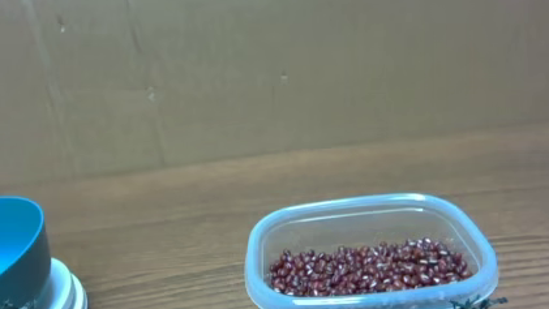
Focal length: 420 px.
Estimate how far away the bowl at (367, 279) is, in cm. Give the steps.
Actual size ≈ 15.3 cm
Endpoints: (248, 294), (496, 264)
Size in the image = sqrt((496 - 248)^2 + (294 - 264)^2) = 250 px
Distance = focal length * actual size / size in the image = 420 * 15.3 / 250 = 25.7 cm
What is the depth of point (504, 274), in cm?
34.2
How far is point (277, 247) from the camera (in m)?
0.344
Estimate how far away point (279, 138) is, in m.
0.628
